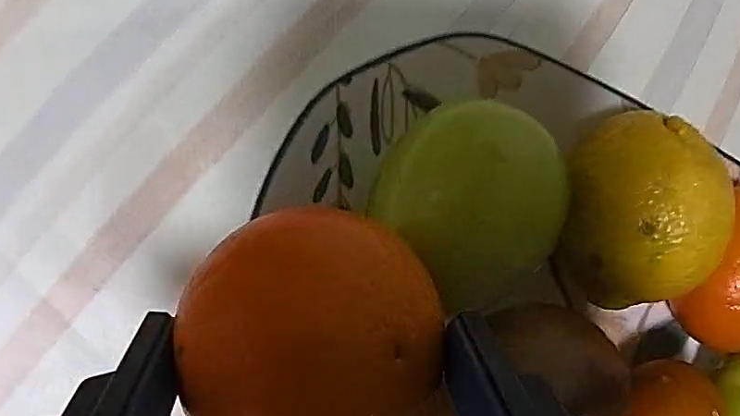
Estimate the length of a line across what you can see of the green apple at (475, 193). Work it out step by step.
Physical size ≈ 5.0 cm
Edges: (417, 122), (535, 268)
Size in the image = √((535 − 417)² + (268 − 122)²) = 188 px
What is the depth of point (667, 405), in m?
0.15
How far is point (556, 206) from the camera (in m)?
0.14
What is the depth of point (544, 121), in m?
0.19
